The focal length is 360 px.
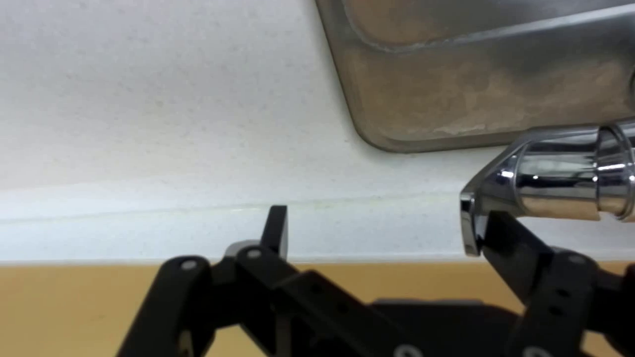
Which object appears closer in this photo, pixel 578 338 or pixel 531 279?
pixel 578 338

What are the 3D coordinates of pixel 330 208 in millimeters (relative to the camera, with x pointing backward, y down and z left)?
(-329, 26, -10)

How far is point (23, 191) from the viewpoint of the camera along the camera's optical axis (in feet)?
1.24

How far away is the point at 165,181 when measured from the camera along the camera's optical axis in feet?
1.10

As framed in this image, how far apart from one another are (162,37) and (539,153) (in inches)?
8.12

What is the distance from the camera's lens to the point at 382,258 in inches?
11.68

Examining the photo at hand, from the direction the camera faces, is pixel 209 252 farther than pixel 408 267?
Yes

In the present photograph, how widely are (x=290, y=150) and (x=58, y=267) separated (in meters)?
0.32

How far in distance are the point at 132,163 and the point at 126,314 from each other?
145mm

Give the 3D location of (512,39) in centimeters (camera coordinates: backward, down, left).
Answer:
(-19.4, -7.5, -10.3)

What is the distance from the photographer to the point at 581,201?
17.0 cm

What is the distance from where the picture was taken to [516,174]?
0.583 ft

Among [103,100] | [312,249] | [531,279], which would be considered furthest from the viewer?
[312,249]

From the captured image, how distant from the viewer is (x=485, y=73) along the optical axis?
212 mm

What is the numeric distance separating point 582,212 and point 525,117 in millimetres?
84

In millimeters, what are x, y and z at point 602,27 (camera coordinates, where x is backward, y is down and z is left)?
(-184, -77, -143)

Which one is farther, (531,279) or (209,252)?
(209,252)

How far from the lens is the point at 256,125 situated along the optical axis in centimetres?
25.8

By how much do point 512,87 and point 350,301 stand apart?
0.19m

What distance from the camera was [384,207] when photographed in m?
0.31

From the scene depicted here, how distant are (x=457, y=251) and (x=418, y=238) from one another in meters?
0.03

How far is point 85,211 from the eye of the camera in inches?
15.98

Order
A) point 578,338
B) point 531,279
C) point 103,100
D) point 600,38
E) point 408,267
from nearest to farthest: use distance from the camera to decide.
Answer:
point 578,338 < point 531,279 < point 600,38 < point 103,100 < point 408,267
